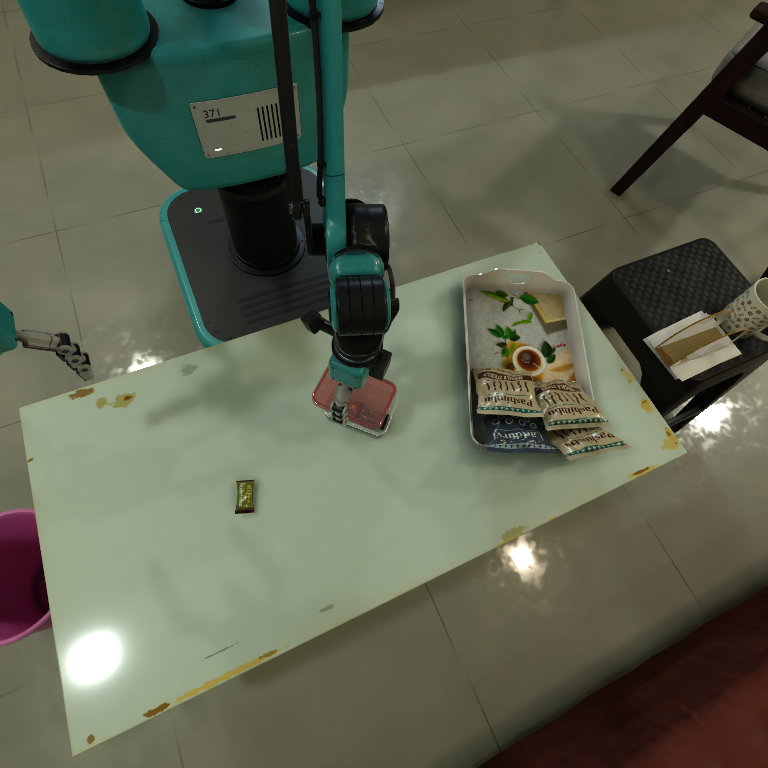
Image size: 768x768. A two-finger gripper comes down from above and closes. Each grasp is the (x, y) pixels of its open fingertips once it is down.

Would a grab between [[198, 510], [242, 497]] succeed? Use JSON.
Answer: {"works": false, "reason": "finger_hits_object"}

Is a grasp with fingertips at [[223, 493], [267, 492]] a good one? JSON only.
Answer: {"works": true}

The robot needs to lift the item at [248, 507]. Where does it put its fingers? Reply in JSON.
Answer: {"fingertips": [[227, 496], [263, 489]]}

